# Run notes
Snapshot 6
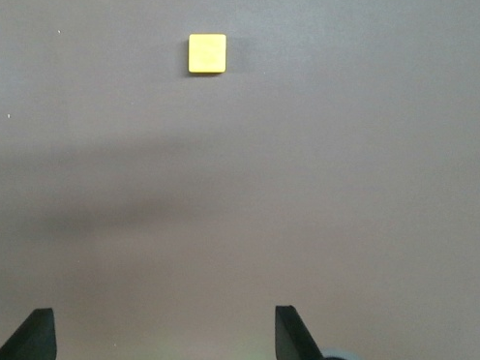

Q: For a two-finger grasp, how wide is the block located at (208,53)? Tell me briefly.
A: Roughly 54 millimeters.
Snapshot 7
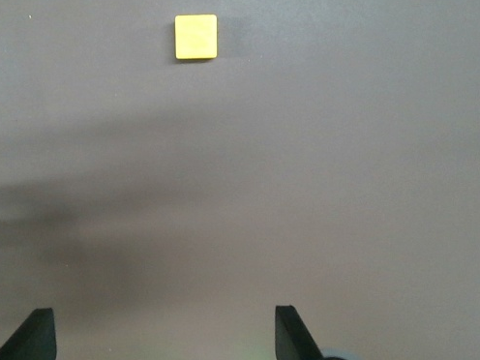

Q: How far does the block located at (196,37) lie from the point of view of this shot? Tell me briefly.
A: Estimated at 452 millimeters.
